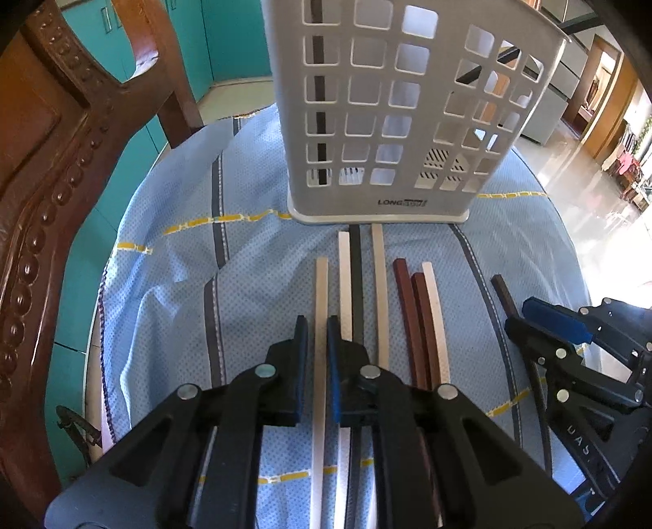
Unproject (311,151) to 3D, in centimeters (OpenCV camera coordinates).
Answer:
(-0.2, -5.3, 11.1)

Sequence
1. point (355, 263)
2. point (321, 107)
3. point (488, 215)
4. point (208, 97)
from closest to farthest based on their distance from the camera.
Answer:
point (321, 107) → point (355, 263) → point (488, 215) → point (208, 97)

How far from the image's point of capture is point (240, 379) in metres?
0.07

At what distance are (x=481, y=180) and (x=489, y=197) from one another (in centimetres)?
7.1

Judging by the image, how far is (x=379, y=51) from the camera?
65mm

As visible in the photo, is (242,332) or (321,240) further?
(321,240)

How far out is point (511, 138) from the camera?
0.294ft

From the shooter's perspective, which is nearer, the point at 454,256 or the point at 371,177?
the point at 371,177

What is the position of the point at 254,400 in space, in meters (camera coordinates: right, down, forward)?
(-0.018, 0.040, 0.064)

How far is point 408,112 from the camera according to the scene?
8.7cm

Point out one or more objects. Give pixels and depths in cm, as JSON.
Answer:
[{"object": "white perforated utensil holder", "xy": [383, 114], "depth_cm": 9.0}]

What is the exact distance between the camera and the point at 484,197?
0.568ft

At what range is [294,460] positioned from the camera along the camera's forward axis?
90 millimetres

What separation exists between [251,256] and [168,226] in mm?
65

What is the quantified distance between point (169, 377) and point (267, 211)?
0.374 feet

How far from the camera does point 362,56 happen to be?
68 millimetres

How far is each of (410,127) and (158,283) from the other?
0.523ft

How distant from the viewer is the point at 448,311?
0.13 meters
